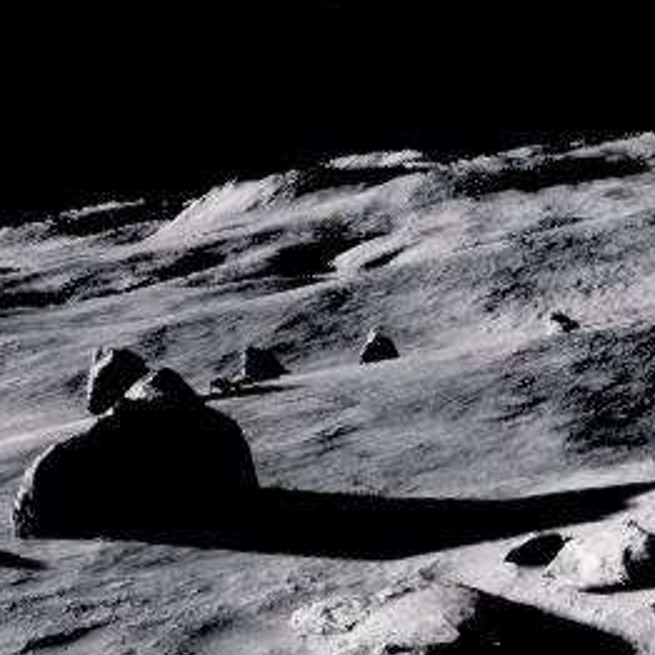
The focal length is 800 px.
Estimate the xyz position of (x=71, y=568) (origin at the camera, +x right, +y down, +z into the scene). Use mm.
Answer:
(-2671, 2499, 9473)

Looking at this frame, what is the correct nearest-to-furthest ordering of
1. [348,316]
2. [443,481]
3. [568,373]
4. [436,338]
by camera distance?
[443,481], [568,373], [436,338], [348,316]

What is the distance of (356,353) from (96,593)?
55.1 meters

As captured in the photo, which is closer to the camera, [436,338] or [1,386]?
[436,338]

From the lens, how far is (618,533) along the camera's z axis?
592 centimetres

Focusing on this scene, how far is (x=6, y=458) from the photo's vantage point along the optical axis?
69.6ft

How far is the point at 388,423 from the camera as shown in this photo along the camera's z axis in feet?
63.4

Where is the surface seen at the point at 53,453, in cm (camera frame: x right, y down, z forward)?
(-359, 159, 1164)

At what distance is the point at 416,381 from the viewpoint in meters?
24.3

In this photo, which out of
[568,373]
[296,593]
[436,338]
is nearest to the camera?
[296,593]

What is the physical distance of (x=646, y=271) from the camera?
7275 centimetres

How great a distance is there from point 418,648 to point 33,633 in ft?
11.1

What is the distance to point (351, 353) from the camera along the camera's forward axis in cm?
6357

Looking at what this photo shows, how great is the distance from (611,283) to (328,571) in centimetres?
6608

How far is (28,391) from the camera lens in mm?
66354

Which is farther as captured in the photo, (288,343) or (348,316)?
(348,316)

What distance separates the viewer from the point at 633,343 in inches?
1047

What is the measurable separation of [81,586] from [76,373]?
64027 mm

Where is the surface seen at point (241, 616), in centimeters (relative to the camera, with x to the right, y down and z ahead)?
(-69, 244, 755)

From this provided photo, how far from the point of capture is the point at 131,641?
7.08 metres

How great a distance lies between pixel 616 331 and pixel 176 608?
25430 mm

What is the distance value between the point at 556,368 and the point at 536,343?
5.82m

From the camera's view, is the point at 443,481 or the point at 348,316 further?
the point at 348,316
